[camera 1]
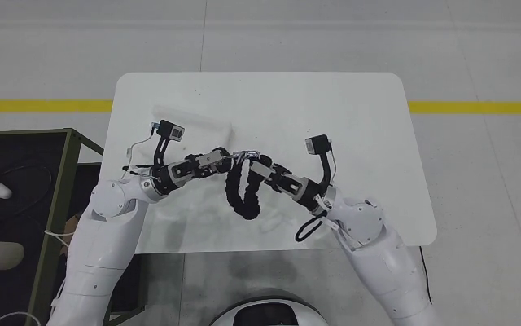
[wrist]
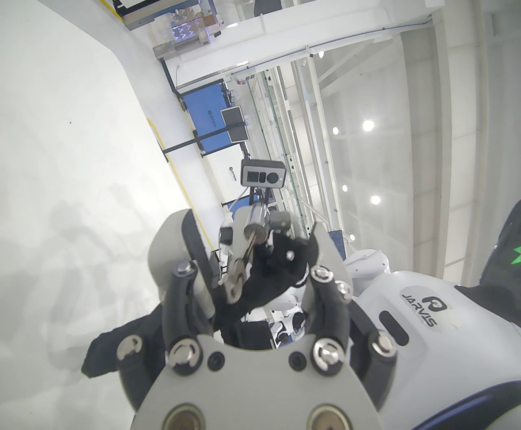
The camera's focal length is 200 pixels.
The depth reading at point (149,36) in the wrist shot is three hundred thirty-five centimetres.
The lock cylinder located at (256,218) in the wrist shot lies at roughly fifteen centimetres from the camera.
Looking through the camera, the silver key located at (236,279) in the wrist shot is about fourteen centimetres away.
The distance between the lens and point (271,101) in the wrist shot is five hundred forty-four centimetres.
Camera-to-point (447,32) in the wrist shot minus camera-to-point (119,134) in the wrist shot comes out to two hundred eighteen centimetres.
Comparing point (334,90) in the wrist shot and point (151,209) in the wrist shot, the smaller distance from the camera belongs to point (151,209) in the wrist shot.
